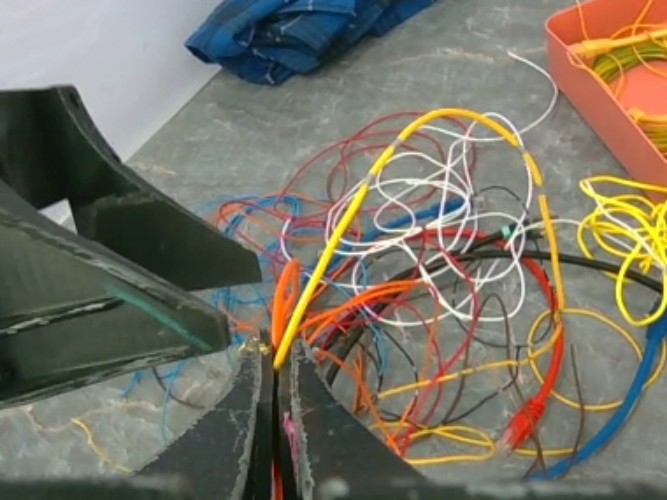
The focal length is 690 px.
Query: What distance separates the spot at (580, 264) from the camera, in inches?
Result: Around 19.8 in
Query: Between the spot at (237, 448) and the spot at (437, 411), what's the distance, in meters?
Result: Around 0.410 m
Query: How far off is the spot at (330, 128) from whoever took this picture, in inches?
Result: Around 27.0 in
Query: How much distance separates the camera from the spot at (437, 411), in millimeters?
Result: Around 478 mm
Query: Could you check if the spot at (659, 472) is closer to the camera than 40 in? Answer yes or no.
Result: Yes
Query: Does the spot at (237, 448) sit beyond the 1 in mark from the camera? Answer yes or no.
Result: Yes
